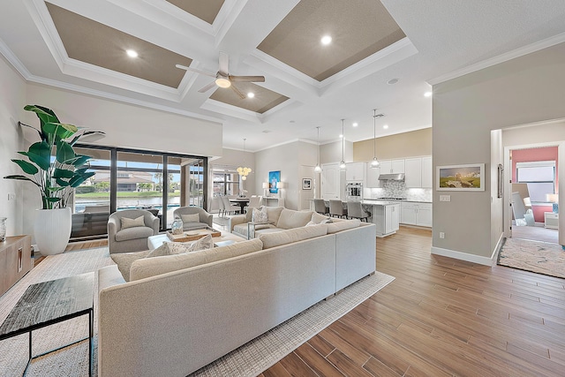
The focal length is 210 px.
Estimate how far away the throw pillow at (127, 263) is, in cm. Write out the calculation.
Endpoints: (110, 254), (148, 254)
Actual size ≈ 29.6 cm
Size in the image = 148 − 110 = 38 px
Depth = focal length × actual size / size in the image = 210 × 29.6 / 38 = 163.6 cm
